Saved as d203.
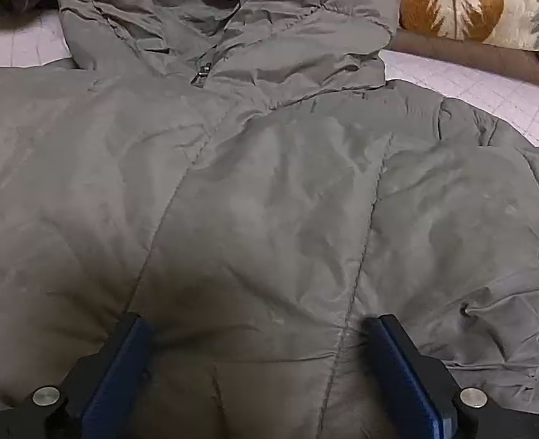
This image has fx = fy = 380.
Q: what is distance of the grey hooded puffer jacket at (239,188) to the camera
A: 12.9 centimeters from the camera.
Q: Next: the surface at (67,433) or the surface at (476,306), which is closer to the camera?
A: The surface at (67,433) is closest.
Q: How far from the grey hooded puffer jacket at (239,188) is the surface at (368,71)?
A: Roughly 16.2 centimeters.
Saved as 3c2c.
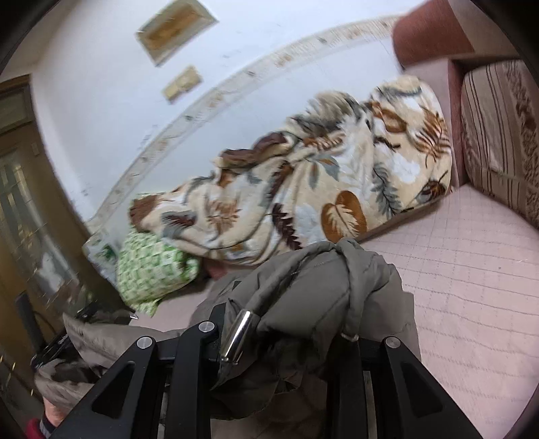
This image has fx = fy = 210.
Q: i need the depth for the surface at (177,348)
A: Somewhere near 6.2 centimeters.
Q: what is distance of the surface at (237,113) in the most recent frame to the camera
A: It's 67.0 centimeters away.
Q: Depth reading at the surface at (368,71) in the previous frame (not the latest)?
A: I'd say 23.9 centimeters.
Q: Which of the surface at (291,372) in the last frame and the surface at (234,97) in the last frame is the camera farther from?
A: That's the surface at (234,97) in the last frame.
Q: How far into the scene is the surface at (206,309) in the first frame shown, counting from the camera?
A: The surface at (206,309) in the first frame shown sits about 10.7 centimeters away.
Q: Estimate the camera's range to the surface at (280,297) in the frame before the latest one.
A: Looks like 10.8 centimeters.
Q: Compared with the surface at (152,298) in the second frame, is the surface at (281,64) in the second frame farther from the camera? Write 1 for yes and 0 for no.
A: 0
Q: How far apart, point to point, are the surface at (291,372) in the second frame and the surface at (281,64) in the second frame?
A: They're about 81.7 centimeters apart.
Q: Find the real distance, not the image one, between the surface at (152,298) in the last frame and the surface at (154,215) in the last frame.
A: Roughly 33.6 centimeters in a straight line.
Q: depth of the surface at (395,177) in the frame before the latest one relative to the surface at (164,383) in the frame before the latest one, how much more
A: About 3.8 centimeters.
